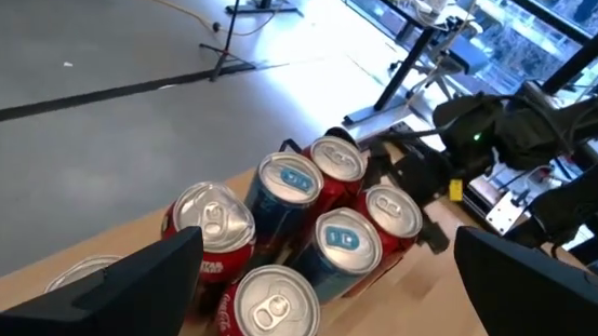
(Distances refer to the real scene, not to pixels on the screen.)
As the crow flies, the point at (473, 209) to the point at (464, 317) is 10.6 inches.
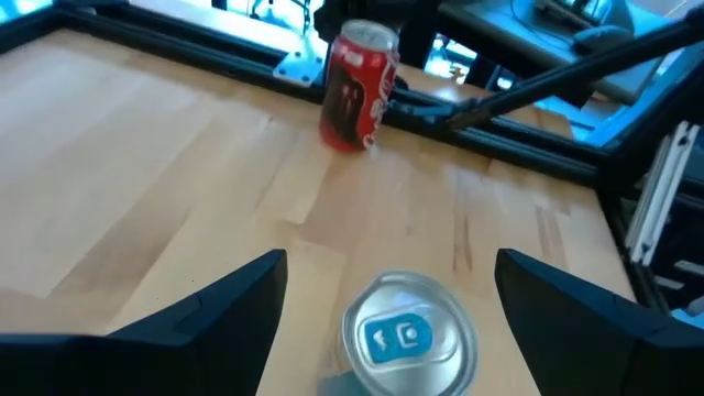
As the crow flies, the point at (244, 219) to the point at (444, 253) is 7.2 inches.
